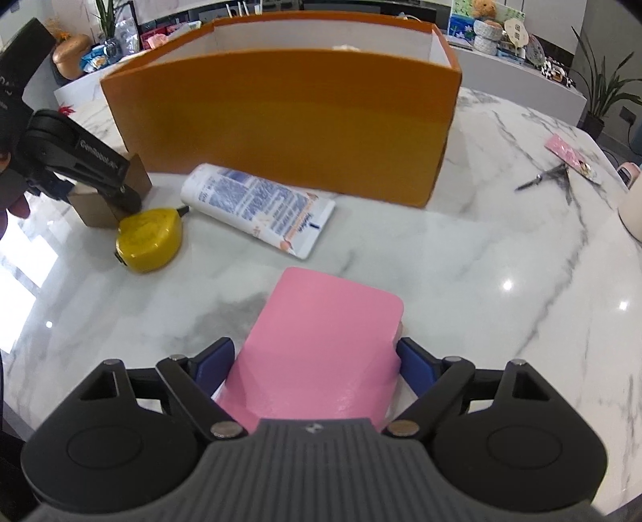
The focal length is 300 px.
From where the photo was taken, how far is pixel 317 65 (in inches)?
5.81

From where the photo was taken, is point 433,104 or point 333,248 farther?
point 333,248

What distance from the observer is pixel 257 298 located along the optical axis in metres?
0.18

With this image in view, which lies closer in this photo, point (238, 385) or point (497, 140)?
point (238, 385)

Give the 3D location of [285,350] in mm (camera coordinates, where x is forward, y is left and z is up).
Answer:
(123, 14, -33)

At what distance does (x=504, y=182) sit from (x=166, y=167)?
0.33m

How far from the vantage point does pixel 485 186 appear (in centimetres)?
24.1

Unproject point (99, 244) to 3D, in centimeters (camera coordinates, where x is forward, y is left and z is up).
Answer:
(21.2, 19.2, 2.4)

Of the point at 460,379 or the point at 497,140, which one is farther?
the point at 497,140

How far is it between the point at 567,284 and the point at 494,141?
19.7cm

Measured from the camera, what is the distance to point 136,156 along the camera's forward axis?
213 mm

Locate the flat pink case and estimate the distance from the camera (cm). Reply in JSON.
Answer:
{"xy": [321, 345], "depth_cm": 12.3}

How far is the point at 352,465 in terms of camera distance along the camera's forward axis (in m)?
0.04

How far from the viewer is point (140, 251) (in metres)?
0.18

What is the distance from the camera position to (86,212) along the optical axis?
0.21 meters

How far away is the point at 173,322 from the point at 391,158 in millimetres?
180

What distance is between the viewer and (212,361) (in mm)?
109

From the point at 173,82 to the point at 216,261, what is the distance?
0.14m
